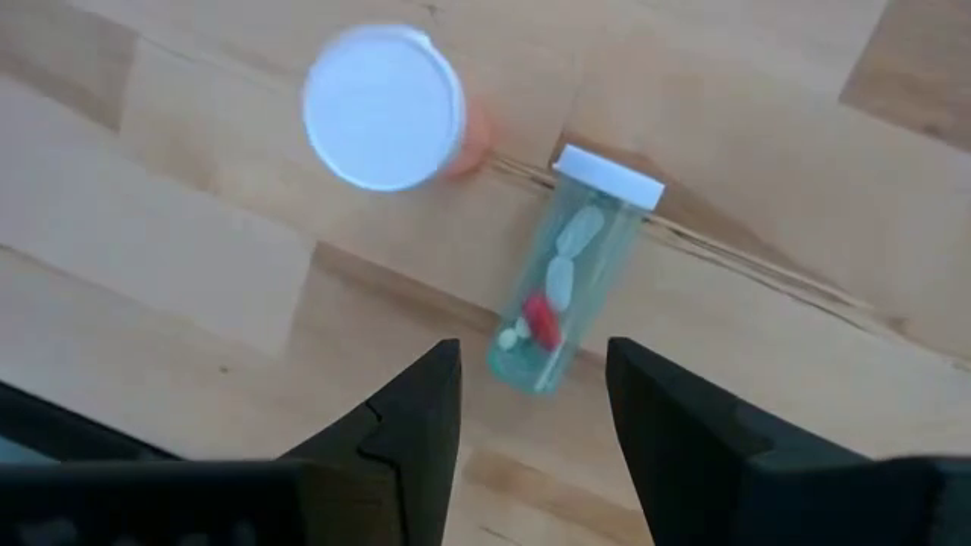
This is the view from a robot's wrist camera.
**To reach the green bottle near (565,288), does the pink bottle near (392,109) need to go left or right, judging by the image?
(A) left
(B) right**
(B)

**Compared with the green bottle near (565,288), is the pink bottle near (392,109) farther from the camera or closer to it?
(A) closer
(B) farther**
(A)

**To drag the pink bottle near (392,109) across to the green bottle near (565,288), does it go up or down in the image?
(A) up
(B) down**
(B)

